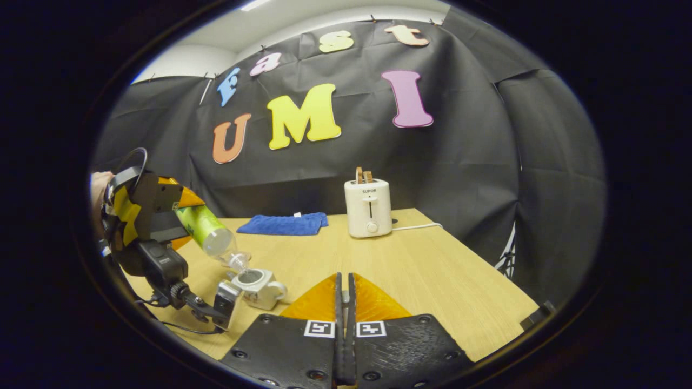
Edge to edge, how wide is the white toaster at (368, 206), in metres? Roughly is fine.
0.12 meters
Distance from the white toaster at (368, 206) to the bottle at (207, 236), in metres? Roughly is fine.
0.36 meters
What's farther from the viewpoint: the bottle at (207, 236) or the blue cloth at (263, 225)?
the blue cloth
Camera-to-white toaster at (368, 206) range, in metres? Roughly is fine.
0.44 meters
